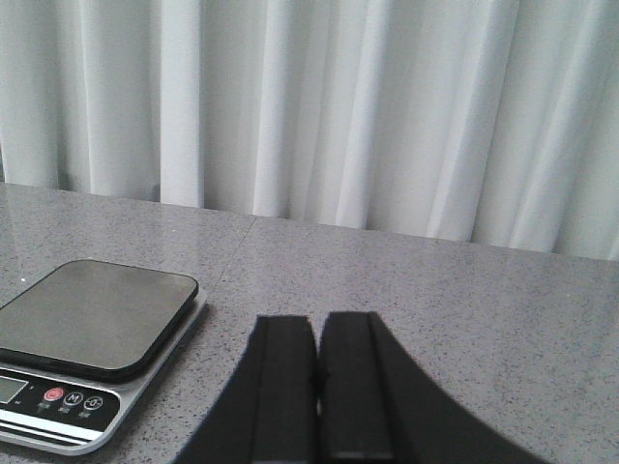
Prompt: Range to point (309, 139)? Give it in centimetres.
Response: 72

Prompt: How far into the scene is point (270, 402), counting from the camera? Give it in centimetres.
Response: 8

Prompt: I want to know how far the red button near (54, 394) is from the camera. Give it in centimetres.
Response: 33

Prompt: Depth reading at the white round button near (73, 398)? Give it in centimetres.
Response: 33

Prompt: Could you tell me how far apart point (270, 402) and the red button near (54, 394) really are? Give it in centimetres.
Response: 31

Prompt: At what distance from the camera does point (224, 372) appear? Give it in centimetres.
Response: 40

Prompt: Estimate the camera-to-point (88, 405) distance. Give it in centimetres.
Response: 32

